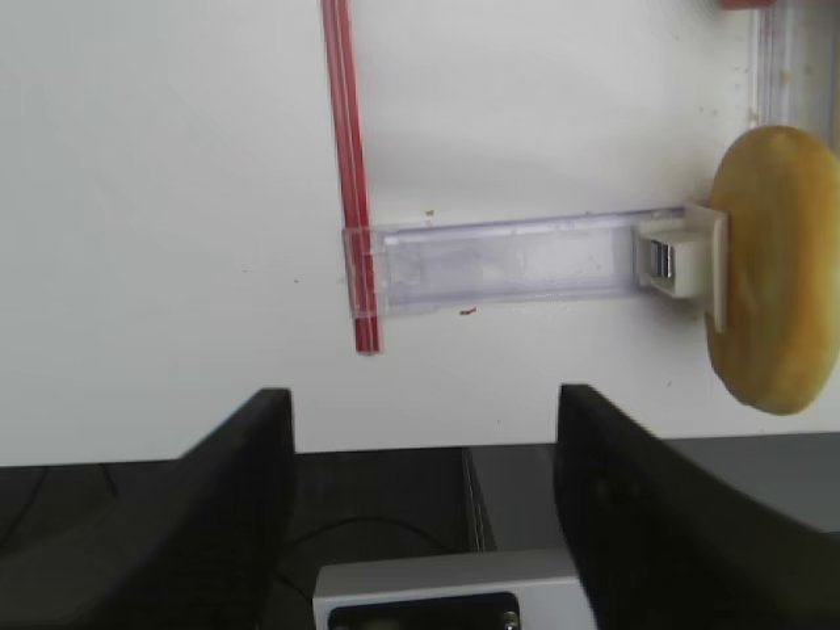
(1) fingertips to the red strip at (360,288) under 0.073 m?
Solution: No
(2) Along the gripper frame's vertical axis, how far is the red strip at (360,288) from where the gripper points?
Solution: 0.032 m down
